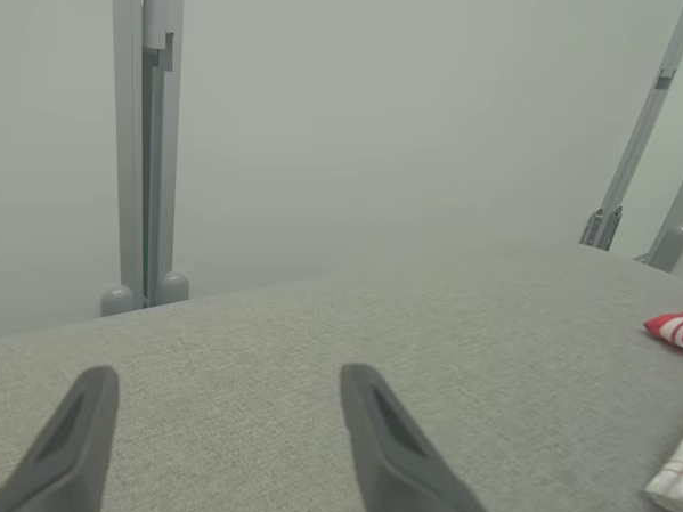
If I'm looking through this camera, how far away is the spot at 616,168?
115.7 centimeters
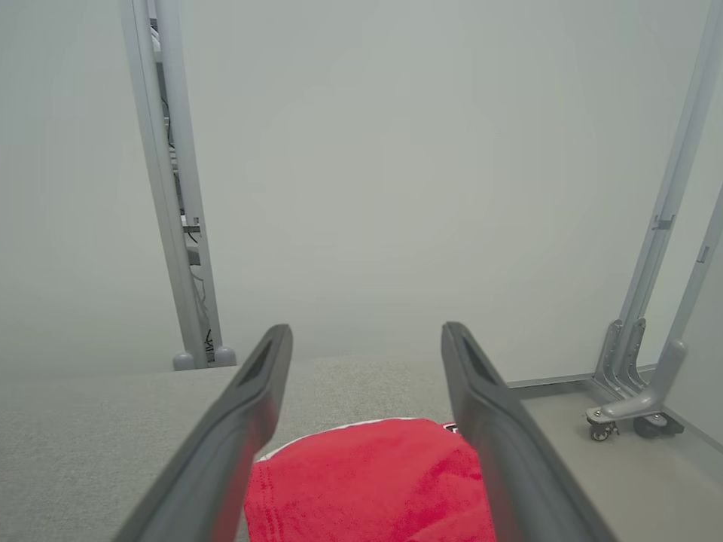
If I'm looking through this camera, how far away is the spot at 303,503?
21.1 centimeters
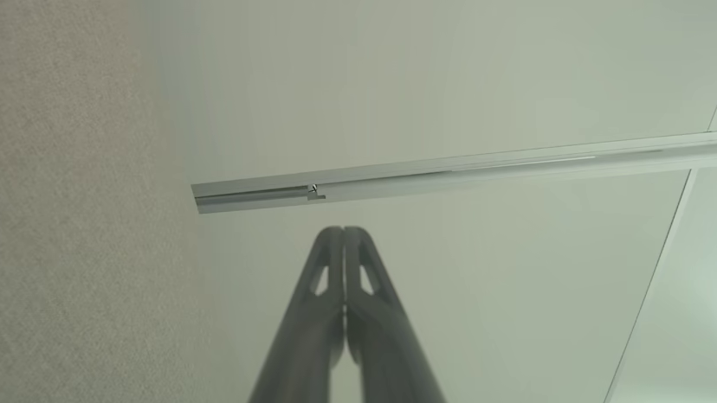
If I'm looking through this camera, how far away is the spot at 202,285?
41.9 centimeters
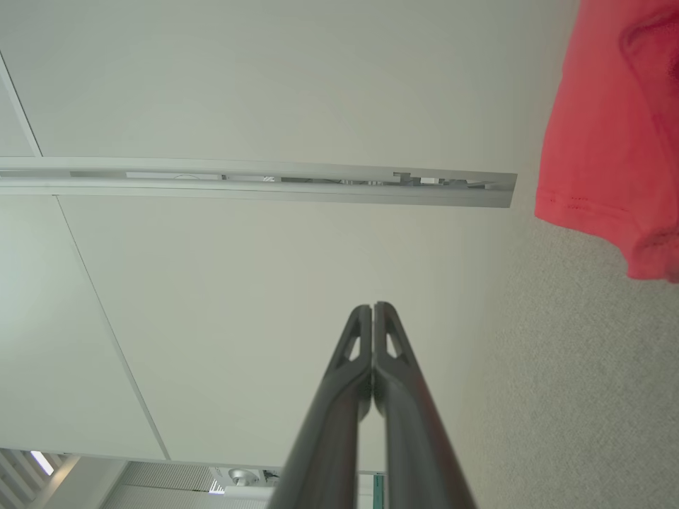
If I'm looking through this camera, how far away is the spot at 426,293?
65.5 centimeters
